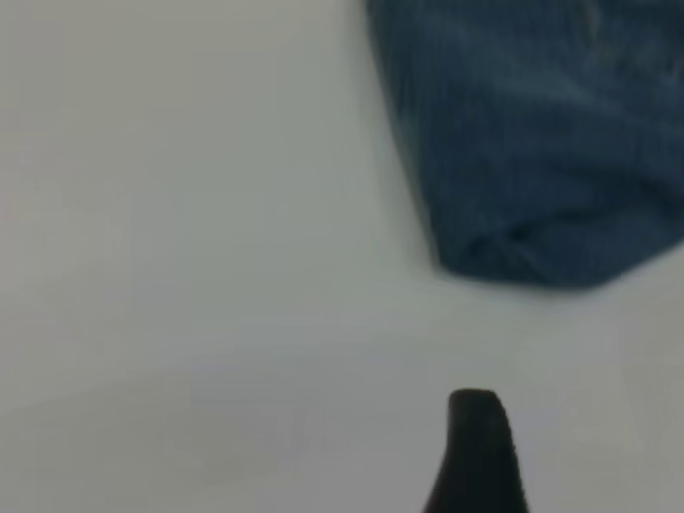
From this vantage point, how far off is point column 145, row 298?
About 466 millimeters.
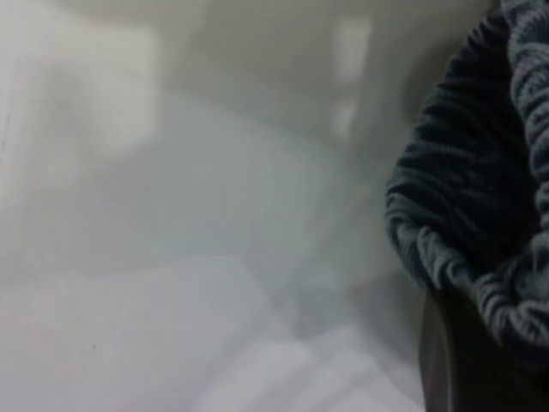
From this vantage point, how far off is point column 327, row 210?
About 166 millimeters.
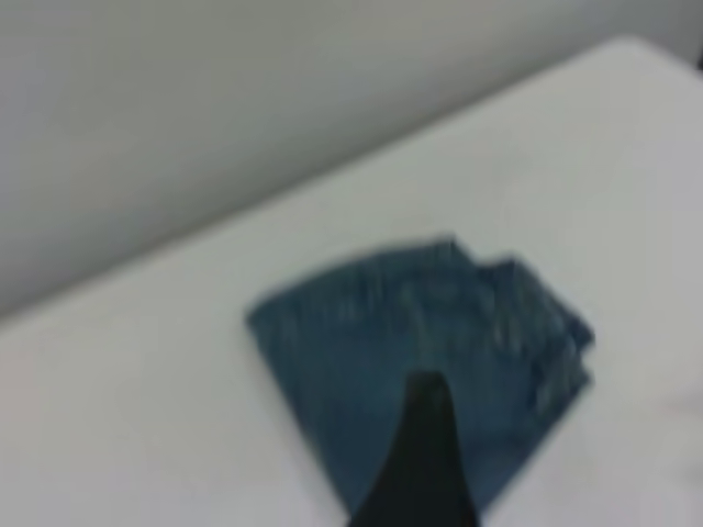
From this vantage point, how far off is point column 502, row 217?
About 735 millimeters.
